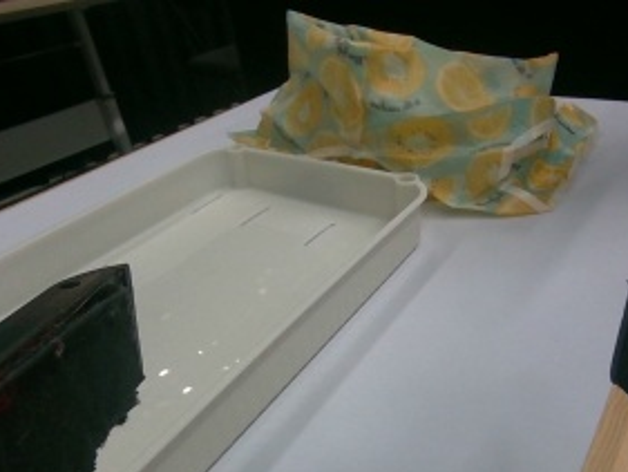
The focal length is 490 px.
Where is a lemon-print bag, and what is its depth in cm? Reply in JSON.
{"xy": [392, 104], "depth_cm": 32.8}
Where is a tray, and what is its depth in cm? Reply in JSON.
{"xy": [260, 240], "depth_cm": 34.9}
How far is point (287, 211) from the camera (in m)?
0.377
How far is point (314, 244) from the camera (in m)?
0.337
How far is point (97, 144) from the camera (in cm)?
173.0
